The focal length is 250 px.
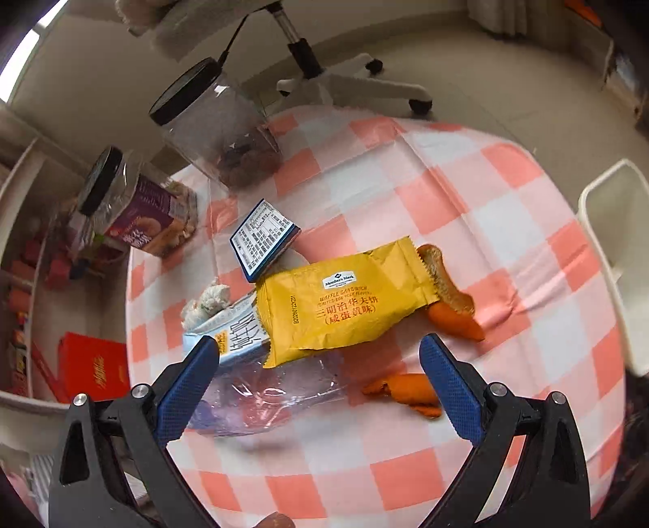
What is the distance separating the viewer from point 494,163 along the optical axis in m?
0.189

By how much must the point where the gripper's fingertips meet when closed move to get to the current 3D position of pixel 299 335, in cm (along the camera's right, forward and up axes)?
(-1.2, 2.1, -0.7)

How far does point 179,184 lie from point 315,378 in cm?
32.6

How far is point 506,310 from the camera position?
0.153 metres

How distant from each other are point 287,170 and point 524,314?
11.21 inches

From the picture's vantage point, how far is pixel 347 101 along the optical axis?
0.640 meters

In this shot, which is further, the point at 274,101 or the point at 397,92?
the point at 274,101

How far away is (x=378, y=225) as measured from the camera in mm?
218

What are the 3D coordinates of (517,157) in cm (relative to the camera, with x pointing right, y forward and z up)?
(20.8, 18.0, 11.6)

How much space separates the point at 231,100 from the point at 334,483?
377 millimetres

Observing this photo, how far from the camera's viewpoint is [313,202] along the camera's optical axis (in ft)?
0.823

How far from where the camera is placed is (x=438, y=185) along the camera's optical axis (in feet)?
0.662

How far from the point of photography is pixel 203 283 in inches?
10.98

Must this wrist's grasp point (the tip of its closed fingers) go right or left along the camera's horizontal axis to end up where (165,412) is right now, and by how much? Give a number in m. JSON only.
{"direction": "left", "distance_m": 0.051}

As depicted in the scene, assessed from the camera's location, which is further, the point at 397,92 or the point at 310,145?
the point at 397,92

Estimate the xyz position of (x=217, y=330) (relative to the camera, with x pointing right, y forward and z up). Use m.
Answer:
(-0.096, 0.217, -0.057)

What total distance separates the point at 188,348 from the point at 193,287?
9.3 centimetres

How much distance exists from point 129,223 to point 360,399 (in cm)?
32.0

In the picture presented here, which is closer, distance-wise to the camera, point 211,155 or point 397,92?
point 211,155

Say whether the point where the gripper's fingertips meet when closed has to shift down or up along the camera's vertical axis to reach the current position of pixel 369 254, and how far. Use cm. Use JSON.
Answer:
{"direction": "up", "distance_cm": 4.6}

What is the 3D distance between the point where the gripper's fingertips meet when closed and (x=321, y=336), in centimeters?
1.9

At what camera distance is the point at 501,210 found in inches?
6.89

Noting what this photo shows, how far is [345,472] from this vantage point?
16.0cm

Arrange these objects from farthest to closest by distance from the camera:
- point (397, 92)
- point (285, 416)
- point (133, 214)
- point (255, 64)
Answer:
point (255, 64), point (397, 92), point (133, 214), point (285, 416)

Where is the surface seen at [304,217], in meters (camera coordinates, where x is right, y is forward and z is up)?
(-0.016, 0.250, 0.052)

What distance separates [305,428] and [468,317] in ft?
0.529

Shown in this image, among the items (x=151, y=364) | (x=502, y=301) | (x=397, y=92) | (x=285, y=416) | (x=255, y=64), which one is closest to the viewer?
(x=502, y=301)
